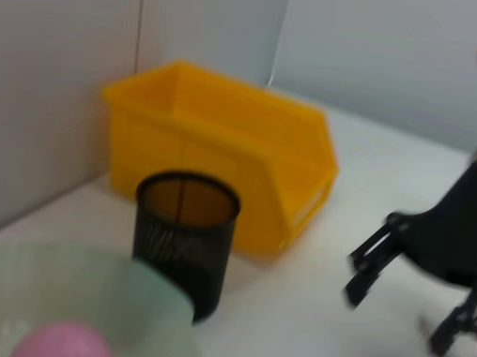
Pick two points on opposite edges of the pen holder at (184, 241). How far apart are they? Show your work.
Physical size ≈ 7.5 cm
Opposite edges: (135, 235), (228, 256)
Apparent size = sqrt((228 - 135)^2 + (256 - 235)^2) = 95 px
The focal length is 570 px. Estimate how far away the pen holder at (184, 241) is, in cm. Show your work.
Distance from the camera = focal length * physical size / apparent size = 570 * 7.5 / 95 = 45.0 cm
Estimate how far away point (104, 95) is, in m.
0.545
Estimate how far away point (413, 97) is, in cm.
94.3
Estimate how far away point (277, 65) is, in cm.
98.6
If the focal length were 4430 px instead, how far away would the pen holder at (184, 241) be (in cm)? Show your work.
Distance from the camera = focal length * physical size / apparent size = 4430 * 7.5 / 95 = 349.7 cm
